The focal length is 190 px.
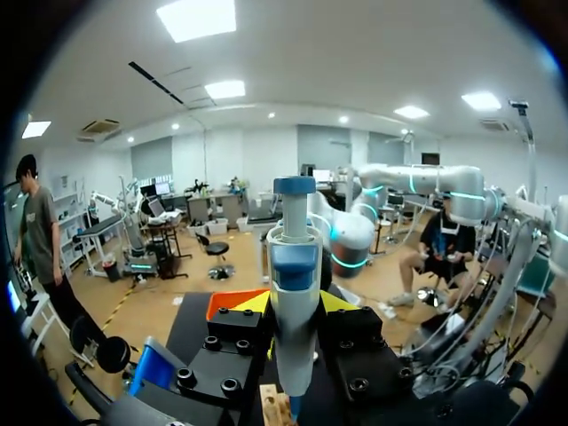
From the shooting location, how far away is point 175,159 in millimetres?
4437

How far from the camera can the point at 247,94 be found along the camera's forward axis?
2664mm

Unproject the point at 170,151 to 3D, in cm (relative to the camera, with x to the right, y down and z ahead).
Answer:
(-356.6, -206.5, 435.5)

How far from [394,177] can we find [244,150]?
4809 mm

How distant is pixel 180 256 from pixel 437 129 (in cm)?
685.4

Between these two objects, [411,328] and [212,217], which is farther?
[212,217]

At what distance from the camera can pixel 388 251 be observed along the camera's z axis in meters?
2.748

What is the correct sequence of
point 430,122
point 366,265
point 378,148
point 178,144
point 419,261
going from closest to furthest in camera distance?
point 419,261, point 366,265, point 430,122, point 178,144, point 378,148

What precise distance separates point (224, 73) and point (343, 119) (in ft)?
10.937

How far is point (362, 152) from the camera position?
555.5 centimetres

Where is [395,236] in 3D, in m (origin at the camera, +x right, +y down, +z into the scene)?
(2.007, 0.281, 3.338)

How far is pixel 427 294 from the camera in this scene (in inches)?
63.17

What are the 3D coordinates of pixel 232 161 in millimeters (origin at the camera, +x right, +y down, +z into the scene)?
(-1624, -1618, 4701)

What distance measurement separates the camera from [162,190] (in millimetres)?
4444

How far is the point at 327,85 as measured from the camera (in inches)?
95.71

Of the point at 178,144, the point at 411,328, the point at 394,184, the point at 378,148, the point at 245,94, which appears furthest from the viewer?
the point at 378,148

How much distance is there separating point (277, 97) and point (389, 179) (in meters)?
3.258

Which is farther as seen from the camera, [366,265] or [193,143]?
[193,143]

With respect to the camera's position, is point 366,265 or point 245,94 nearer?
point 366,265

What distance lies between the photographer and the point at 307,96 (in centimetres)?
294.2

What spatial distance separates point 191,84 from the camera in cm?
184.7

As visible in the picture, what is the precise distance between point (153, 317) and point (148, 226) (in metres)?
1.020

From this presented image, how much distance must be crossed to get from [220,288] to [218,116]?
3.511 metres
